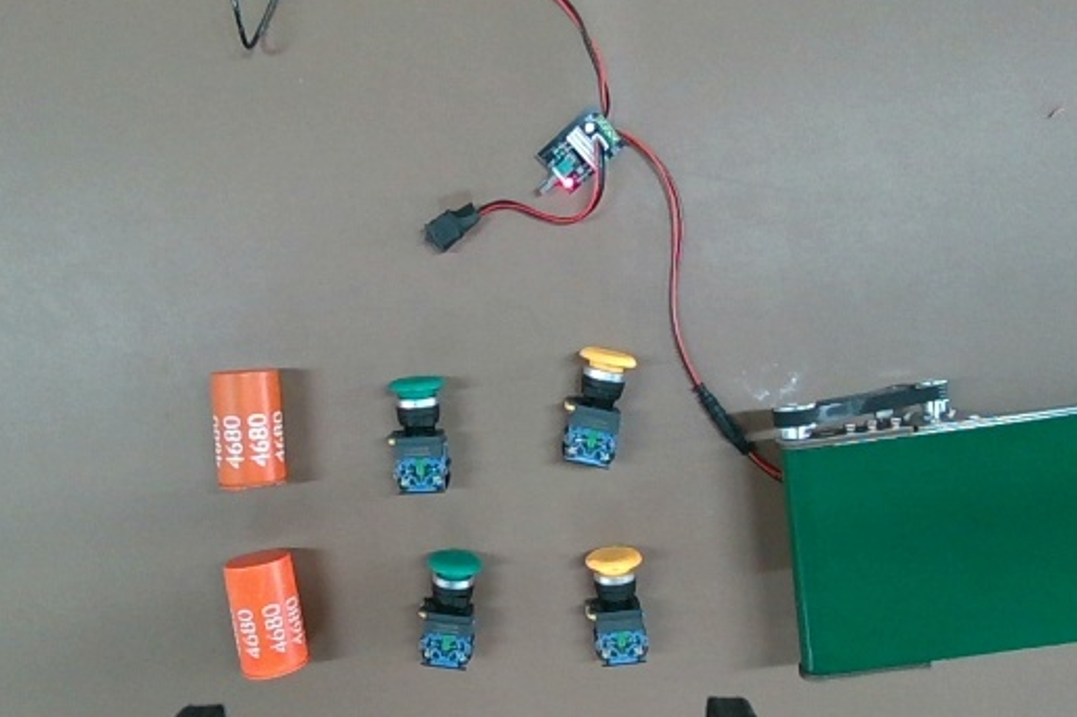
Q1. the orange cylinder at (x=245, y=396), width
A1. 1.8 inches.

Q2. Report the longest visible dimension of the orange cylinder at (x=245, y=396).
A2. 3.1 inches.

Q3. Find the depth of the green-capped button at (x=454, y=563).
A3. 22.1 inches.

